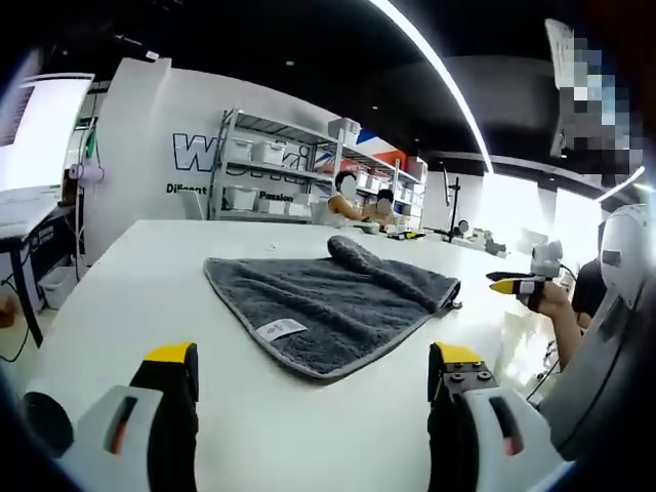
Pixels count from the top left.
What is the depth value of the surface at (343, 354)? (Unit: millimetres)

Close to 192 mm.

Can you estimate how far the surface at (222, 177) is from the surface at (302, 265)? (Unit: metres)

Approximately 1.852 m.

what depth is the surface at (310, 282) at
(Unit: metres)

Close to 0.370 m.

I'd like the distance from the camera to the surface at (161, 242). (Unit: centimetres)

About 49.4 cm from the camera.

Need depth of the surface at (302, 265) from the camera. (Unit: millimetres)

Looks like 448 mm.

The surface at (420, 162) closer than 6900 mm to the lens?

yes

